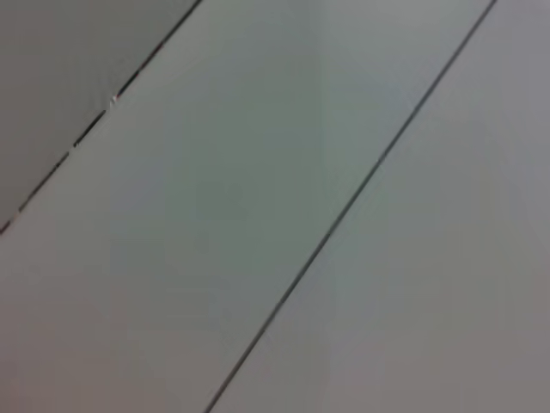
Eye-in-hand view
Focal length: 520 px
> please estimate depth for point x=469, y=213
0.467 m.
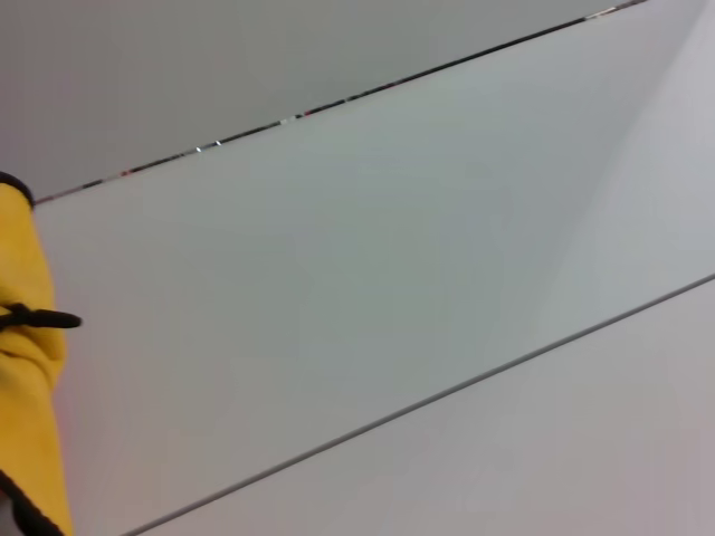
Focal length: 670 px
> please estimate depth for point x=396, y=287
0.592 m.
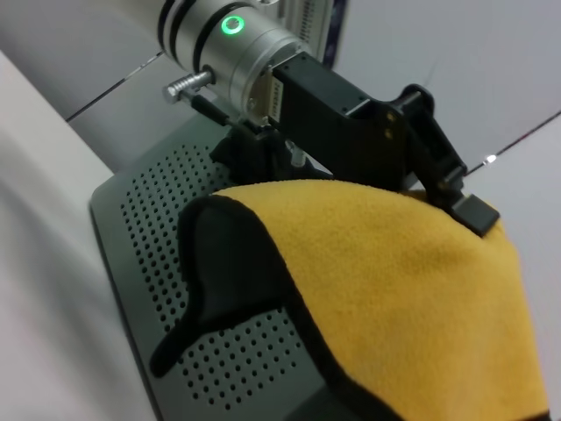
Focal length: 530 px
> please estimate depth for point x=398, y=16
0.747 m.
